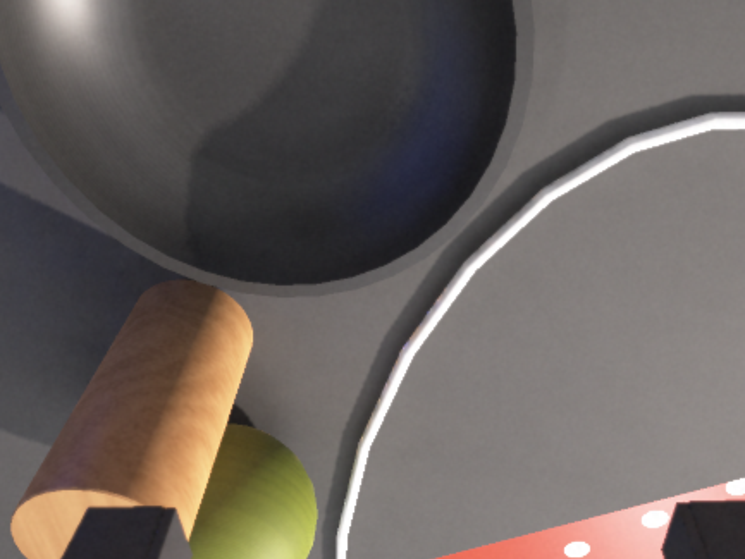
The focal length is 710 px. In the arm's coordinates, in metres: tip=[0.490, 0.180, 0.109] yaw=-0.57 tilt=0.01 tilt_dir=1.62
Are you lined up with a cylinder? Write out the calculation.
Cylinder: pixel (141, 418)
Spot straight below the gripper: (427, 211)
Gap right in the image: about -0.055 m
Gap up in the image: about -0.018 m
Image right, in the arm's axes = (cos(yaw), sin(yaw)) = (cos(-0.57), sin(-0.57)) = (0.842, -0.540)
Image up, in the arm's axes = (-sin(yaw), cos(yaw)) = (0.540, 0.842)
Move = gap right * image right + gap up * image up = -0.055 * (0.842, -0.540) + (-0.018) * (0.540, 0.842) = (-0.056, 0.015) m
New position = tip + move = (0.490, 0.180) + (-0.056, 0.015) = (0.434, 0.195) m
Length of the move = sqrt((-0.056)^2 + 0.015^2) = 0.058 m
Lined up (within 0.02 m)? 0.058 >= 0.02, so no
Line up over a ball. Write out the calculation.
Ball: pixel (248, 527)
Spot straight below the gripper: (427, 211)
Gap right in the image: about -0.043 m
Gap up in the image: about -0.061 m
Image right, in the arm's axes = (cos(yaw), sin(yaw)) = (cos(-0.57), sin(-0.57)) = (0.842, -0.540)
Image up, in the arm's axes = (-sin(yaw), cos(yaw)) = (0.540, 0.842)
Move = gap right * image right + gap up * image up = -0.043 * (0.842, -0.540) + (-0.061) * (0.540, 0.842) = (-0.069, -0.028) m
New position = tip + move = (0.490, 0.180) + (-0.069, -0.028) = (0.421, 0.152) m
Length of the move = sqrt((-0.069)^2 + (-0.028)^2) = 0.074 m
Already lined up (within 0.02 m)? 0.074 >= 0.02, so no
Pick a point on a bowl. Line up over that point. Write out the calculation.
Bowl: pixel (262, 93)
Spot straight below the gripper: (427, 211)
Gap right in the image: about -0.033 m
Gap up in the image: about 0.029 m
Image right, in the arm's axes = (cos(yaw), sin(yaw)) = (cos(-0.57), sin(-0.57)) = (0.842, -0.540)
Image up, in the arm's axes = (-sin(yaw), cos(yaw)) = (0.540, 0.842)
Move = gap right * image right + gap up * image up = -0.033 * (0.842, -0.540) + 0.029 * (0.540, 0.842) = (-0.012, 0.042) m
New position = tip + move = (0.490, 0.180) + (-0.012, 0.042) = (0.478, 0.222) m
Length of the move = sqrt((-0.012)^2 + 0.042^2) = 0.044 m
Already lined up (within 0.02 m)? 0.044 >= 0.02, so no
